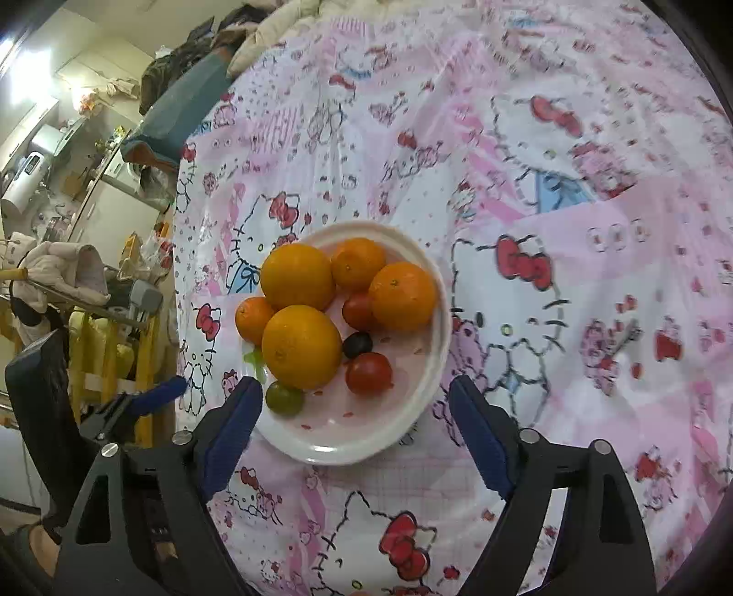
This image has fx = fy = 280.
From the camera's point of view, how much farther is pixel x=348, y=370 than pixel x=484, y=517, in m?
approx. 0.074m
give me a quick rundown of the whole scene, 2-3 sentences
A white plate with orange, red, green and dark round produce sits on a table covered with a pink and white cartoon cat cloth. Black gripper fingers reach in from the bottom of the view. A cluttered room is visible in the background at the left.
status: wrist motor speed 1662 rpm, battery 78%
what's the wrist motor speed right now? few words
1662 rpm
Camera-to-red tomato at x=369, y=372 range, in m?
approx. 0.186m
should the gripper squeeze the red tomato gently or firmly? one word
Gently
If I'm looking through this camera, how far away is the pink patterned cloth at x=573, y=284, in m?
approx. 0.142m
How much distance separates the camera from pixel x=139, y=253, in m?
approx. 1.596m
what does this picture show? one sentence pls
A gripper's view of a plate of mixed round produce on a table with a cartoon-print cloth.
